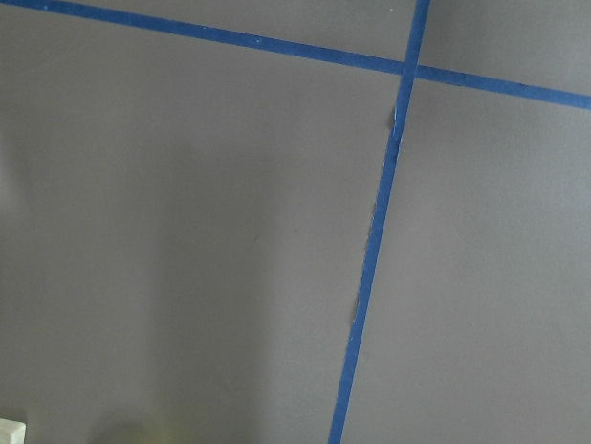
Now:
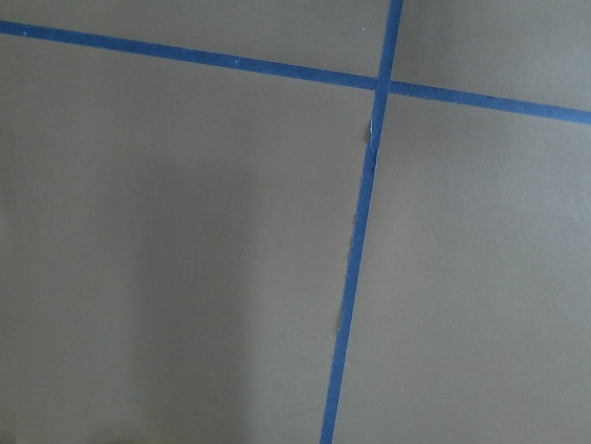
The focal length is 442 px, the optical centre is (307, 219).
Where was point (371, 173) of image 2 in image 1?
[393, 161]
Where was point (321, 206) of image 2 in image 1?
[340, 193]
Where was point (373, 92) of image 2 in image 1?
[399, 76]
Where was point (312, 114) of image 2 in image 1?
[334, 98]
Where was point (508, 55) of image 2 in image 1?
[543, 42]
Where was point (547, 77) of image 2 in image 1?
[584, 66]
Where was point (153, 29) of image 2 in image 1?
[174, 6]
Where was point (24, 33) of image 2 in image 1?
[45, 8]
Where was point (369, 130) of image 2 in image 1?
[393, 116]
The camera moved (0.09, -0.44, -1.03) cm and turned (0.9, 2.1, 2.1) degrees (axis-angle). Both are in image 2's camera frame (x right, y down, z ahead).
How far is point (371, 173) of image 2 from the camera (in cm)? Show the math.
Same point in image 1: (393, 161)
Lens distortion: small
Without the rotation = (393, 161) rotated by (-0.9, -2.1, -2.1) degrees = (374, 166)
Disparity in y = 166 - 173 = -7 px, too small to triangulate
Depth by eye ~ 35.8 cm
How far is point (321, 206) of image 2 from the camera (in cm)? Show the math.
Same point in image 1: (340, 193)
Lens distortion: small
Without the rotation = (340, 193) rotated by (-0.9, -2.1, -2.1) degrees = (323, 199)
Disparity in y = 199 - 206 = -7 px, too small to triangulate
Depth by eye ~ 35.9 cm
